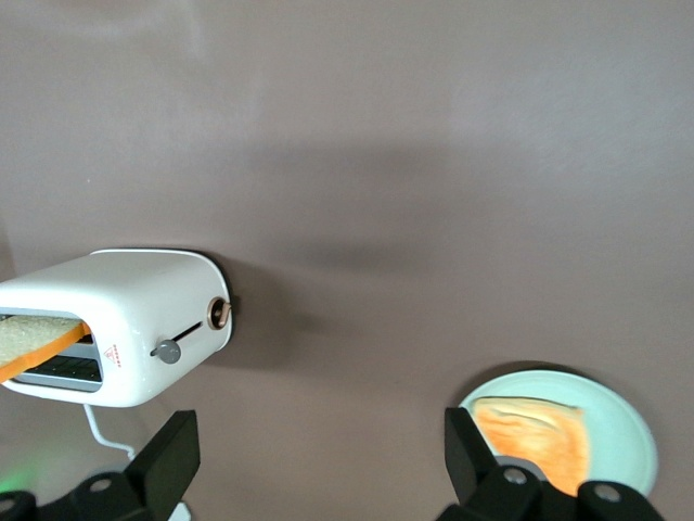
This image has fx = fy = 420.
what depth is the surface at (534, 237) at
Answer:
The camera is 41.1 centimeters from the surface at (534, 237).
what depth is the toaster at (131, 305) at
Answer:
The camera is 39.4 centimeters from the toaster at (131, 305).
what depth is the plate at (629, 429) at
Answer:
The camera is 42.0 centimeters from the plate at (629, 429).
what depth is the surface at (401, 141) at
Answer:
The camera is 42.5 centimeters from the surface at (401, 141).
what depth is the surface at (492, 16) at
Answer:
The camera is 37.5 centimeters from the surface at (492, 16).
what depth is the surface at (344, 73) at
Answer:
The camera is 42.3 centimeters from the surface at (344, 73).
